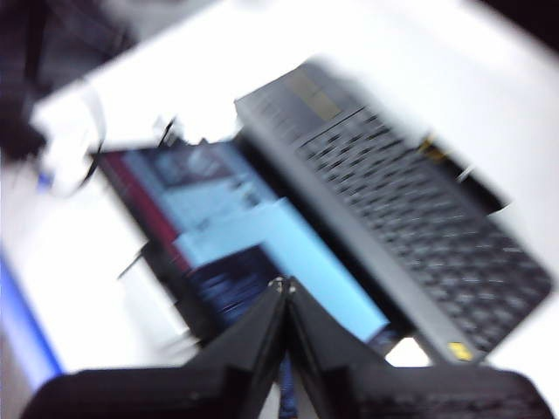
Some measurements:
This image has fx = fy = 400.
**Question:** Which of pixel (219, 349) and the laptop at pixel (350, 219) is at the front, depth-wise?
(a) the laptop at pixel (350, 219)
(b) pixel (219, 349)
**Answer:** (b)

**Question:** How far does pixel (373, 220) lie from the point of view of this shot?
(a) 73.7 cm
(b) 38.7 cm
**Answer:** (b)

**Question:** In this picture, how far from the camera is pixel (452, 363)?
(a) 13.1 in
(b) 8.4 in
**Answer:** (a)

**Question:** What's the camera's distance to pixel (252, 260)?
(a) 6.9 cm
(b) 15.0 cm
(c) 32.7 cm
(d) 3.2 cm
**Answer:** (c)

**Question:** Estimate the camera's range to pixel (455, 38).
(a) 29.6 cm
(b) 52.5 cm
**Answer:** (b)

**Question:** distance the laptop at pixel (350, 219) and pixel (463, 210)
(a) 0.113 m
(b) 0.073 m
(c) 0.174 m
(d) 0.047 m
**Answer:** (a)

